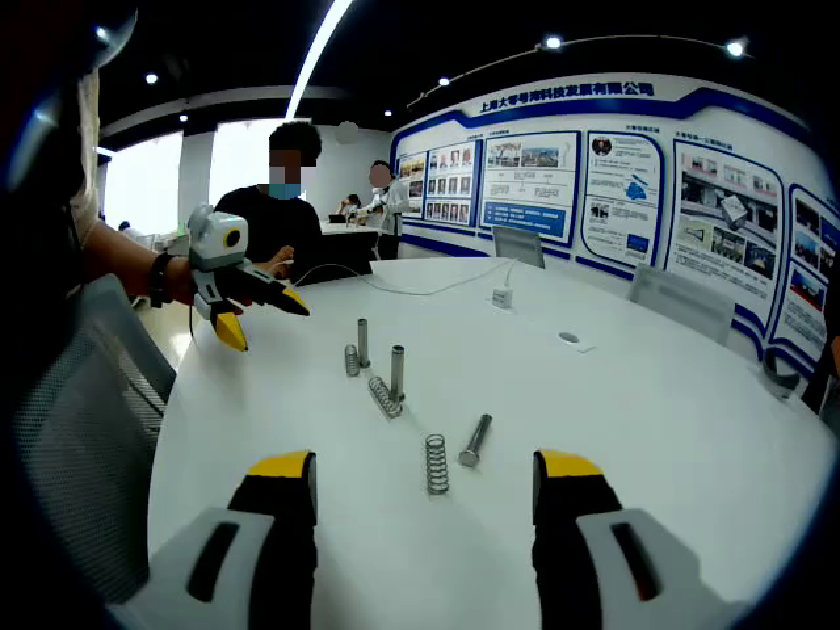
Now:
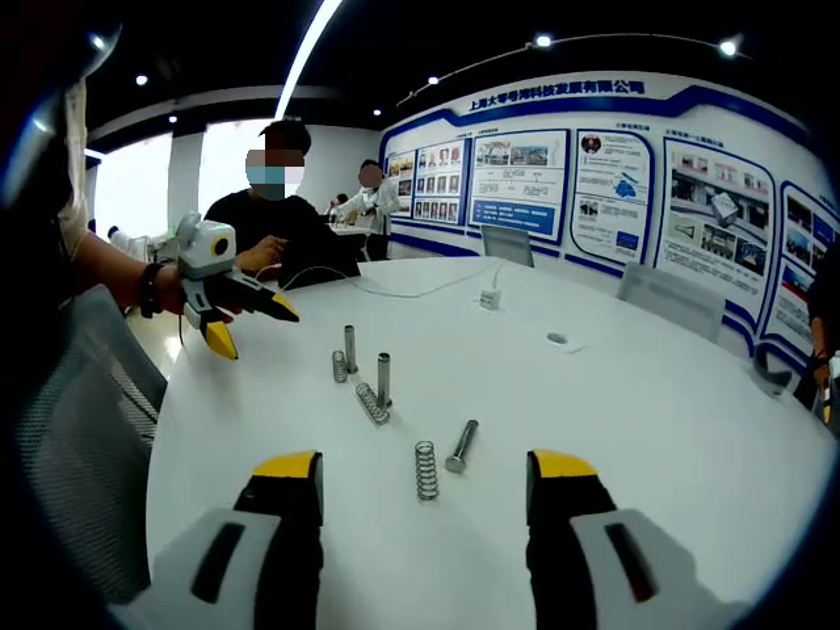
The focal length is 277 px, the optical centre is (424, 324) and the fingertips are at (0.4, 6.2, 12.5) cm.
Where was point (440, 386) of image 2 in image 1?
[452, 381]
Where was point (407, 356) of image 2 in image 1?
[419, 350]
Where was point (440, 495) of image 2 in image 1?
[450, 489]
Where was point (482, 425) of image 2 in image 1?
[495, 419]
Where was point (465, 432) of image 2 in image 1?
[479, 426]
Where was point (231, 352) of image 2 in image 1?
[241, 343]
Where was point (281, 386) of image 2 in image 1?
[291, 379]
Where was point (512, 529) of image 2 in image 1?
[519, 527]
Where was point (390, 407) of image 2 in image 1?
[403, 401]
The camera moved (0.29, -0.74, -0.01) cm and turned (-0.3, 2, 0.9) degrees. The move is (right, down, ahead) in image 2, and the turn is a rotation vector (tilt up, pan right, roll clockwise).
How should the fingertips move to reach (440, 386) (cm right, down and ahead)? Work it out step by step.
In image 1: (452, 381)
Lens distortion: small
With the camera's turn undone = (452, 381) rotated by (0.3, -2, -0.9) degrees = (443, 379)
Shift in y = 379 - 386 = -7 px, too small to triangulate
Estimated depth ≈ 31.3 cm
Right of the camera ≈ 1.8 cm
Down from the camera ≈ 7.2 cm
From the fingertips = (right, down, depth) - fingertips = (1.8, 7.2, 31.3) - (0.4, 6.2, 12.5) = (1.4, 1.0, 18.8) cm
Would the fingertips close on that exact spot? no
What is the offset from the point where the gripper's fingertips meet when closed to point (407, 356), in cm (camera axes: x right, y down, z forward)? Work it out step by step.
In image 1: (419, 350)
Lens distortion: small
With the camera's turn undone = (419, 350) rotated by (0.3, -2, -0.9) degrees = (410, 349)
Shift in y = 349 - 356 = -7 px, too small to triangulate
Estimated depth ≈ 37.0 cm
Right of the camera = (x - centre x) × depth / focal length = (407 - 424) × 37.0 / 277 = -2.3 cm
Down from the camera = (y - centre y) × depth / focal length = (356 - 324) × 37.0 / 277 = 4.3 cm
From the fingertips = (right, down, depth) - fingertips = (-2.3, 4.3, 37.0) - (0.4, 6.2, 12.5) = (-2.7, -1.9, 24.5) cm
Would the fingertips close on that exact spot? no
